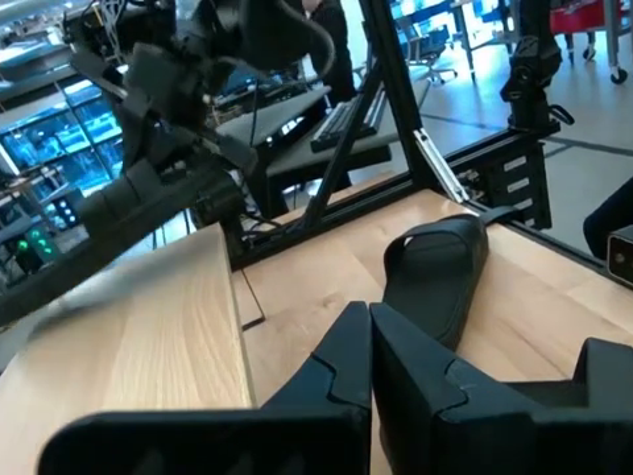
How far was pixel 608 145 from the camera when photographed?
252.3 cm

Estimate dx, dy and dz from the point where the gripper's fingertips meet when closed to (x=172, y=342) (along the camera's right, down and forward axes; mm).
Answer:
(-114, 54, 193)

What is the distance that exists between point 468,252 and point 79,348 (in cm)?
39.0

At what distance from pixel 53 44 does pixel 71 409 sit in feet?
17.80

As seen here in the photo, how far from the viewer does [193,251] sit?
0.45 meters

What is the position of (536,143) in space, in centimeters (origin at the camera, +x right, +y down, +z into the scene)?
(41.0, -17.6, 78.6)

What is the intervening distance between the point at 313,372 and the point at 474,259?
437 mm

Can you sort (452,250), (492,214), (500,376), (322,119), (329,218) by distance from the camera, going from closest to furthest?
(500,376) < (452,250) < (492,214) < (329,218) < (322,119)

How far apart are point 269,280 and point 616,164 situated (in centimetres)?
241.8

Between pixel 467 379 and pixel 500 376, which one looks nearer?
pixel 467 379

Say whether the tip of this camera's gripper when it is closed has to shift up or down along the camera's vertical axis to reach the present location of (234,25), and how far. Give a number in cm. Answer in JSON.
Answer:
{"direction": "up", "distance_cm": 18.4}

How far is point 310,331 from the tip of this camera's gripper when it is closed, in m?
0.41

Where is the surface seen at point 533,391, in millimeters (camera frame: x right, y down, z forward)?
(155, 110, 299)

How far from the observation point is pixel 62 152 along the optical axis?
15.089 ft

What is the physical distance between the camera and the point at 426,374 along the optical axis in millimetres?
67

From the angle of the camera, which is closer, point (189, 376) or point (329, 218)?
point (189, 376)

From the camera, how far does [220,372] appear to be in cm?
24.8

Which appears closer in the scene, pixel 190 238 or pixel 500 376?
pixel 500 376

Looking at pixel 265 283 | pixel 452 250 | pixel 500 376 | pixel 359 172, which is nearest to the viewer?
pixel 500 376

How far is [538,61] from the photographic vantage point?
706 millimetres

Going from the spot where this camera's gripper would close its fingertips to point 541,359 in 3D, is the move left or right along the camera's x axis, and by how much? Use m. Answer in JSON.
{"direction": "right", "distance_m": 0.180}

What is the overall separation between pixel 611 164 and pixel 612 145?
0.27m

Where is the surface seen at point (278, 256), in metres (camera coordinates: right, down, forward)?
(-0.065, 0.033, 0.744)

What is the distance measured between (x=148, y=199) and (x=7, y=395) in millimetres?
186

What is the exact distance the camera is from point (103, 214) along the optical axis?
0.38 metres

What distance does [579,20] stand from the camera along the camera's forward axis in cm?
370.9

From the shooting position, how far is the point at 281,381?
0.45 m
